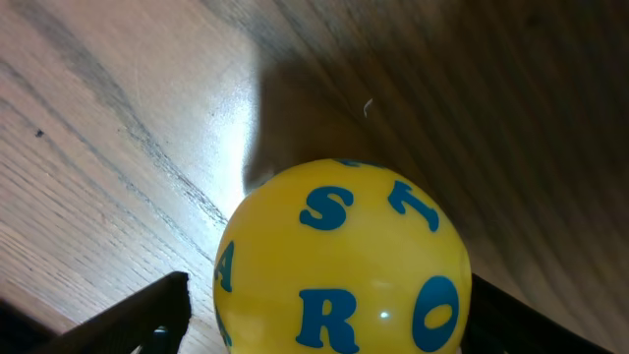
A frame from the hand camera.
In the wrist view, the vertical jog that puts the tool tip in line with the yellow ball near (344, 275) is 3.1 cm up.
The z-distance from the camera to the yellow ball near (344, 275) is 5.8 cm.
